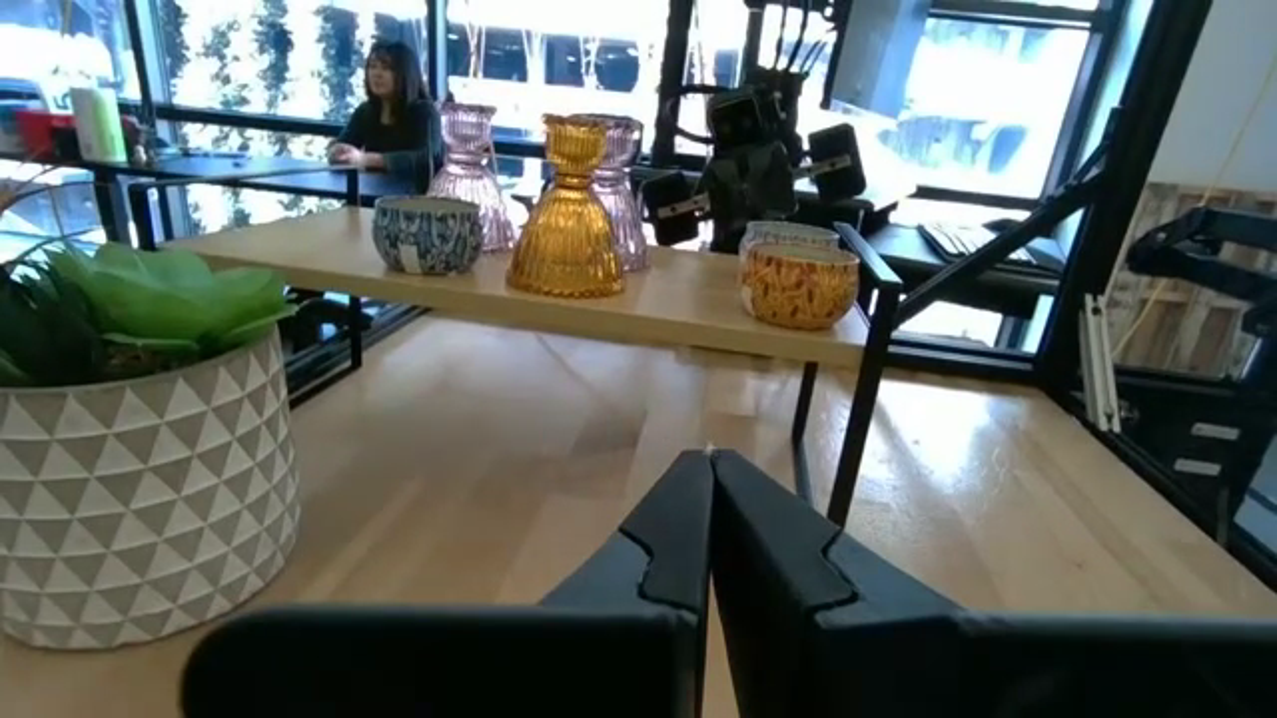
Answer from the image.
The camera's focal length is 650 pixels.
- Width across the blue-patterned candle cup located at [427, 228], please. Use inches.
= 1.6
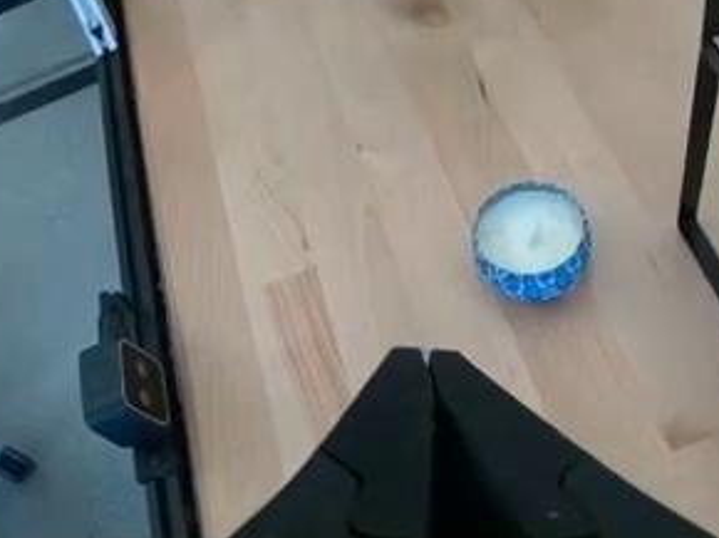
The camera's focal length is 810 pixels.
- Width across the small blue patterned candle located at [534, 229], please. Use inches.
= 2.4
